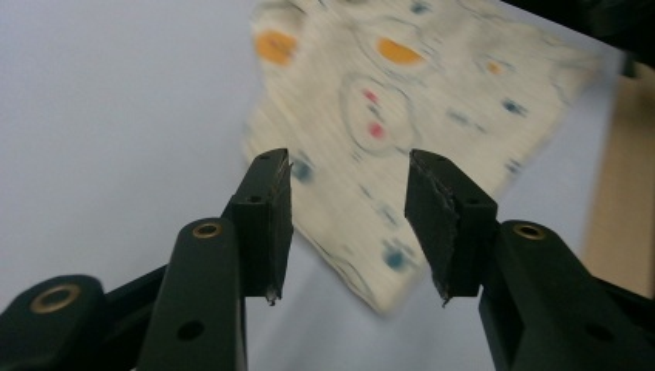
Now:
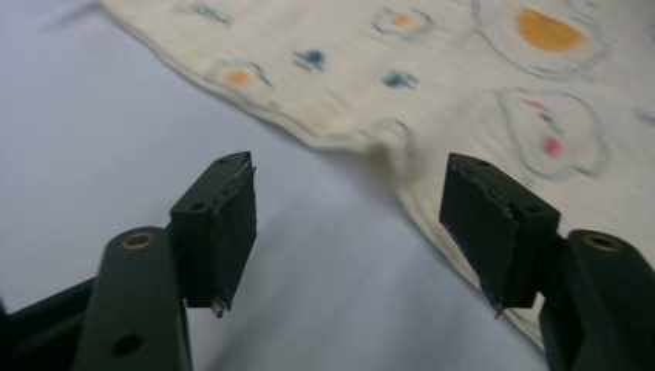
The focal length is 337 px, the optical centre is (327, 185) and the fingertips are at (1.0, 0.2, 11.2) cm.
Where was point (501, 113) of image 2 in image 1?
[339, 102]
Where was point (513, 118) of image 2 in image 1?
[348, 106]
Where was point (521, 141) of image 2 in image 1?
[351, 124]
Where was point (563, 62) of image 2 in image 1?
[407, 71]
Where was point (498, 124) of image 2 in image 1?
[336, 110]
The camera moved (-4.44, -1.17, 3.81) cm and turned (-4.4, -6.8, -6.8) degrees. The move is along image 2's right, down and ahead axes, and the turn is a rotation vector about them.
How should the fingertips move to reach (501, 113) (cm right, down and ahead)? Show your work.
Same point in image 1: (339, 102)
Lens distortion: small
Corrected for the turn = (339, 102) rotated by (4.4, 6.8, 6.8) degrees = (392, 77)
Shift in x = 392 − 501 = -109 px
Pixels from centre = 392 − 327 = 65 px
Depth = (focal length × move right − pixels from centre × move ahead) / shift = (337 × (-4.44) − 65 × 3.81) / (-109) = (-1496.28 − 247.65) / (-109) = -1743.93 / (-109) = 16.0 cm
Right of the camera = (x − centre x) × depth / focal length = (501 − 327) × 16.0 / 337 = 8.3 cm
Down from the camera = (y − centre y) × depth / focal length = (113 − 185) × 16.0 / 337 = -3.4 cm
From the fingertips = (right, down, depth) − fingertips = (8.3, -3.4, 16.0) − (1.0, 0.2, 11.2) = (7.3, -3.6, 4.8) cm
Between the fingers? no
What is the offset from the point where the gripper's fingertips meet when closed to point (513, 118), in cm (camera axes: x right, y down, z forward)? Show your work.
Same point in image 1: (348, 106)
Lens distortion: small
Corrected for the turn = (348, 106) rotated by (4.4, 6.8, 6.8) degrees = (401, 82)
Shift in x = 401 − 513 = -112 px
Pixels from centre = 401 − 327 = 74 px
Depth = (focal length × move right − pixels from centre × move ahead) / shift = (337 × (-4.44) − 74 × 3.81) / (-112) = (-1496.28 − 281.94) / (-112) = -1778.22 / (-112) = 15.9 cm
Right of the camera = (x − centre x) × depth / focal length = (513 − 327) × 15.9 / 337 = 8.8 cm
Down from the camera = (y − centre y) × depth / focal length = (118 − 185) × 15.9 / 337 = -3.2 cm
From the fingertips = (right, down, depth) − fingertips = (8.8, -3.2, 15.9) − (1.0, 0.2, 11.2) = (7.8, -3.4, 4.7) cm
Between the fingers? no
